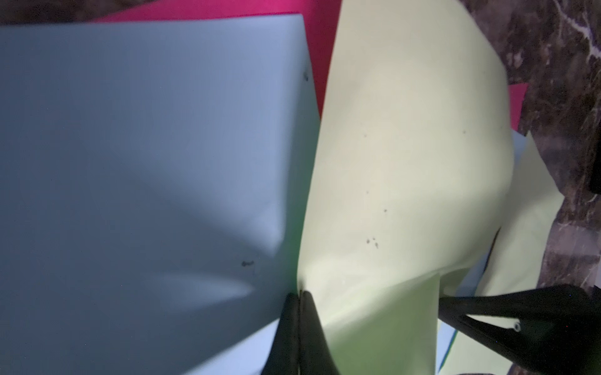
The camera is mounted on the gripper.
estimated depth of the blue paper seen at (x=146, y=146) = 6.6 cm
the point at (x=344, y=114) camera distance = 8.4 cm
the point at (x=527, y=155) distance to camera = 19.1 cm
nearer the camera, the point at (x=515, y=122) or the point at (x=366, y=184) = the point at (x=366, y=184)
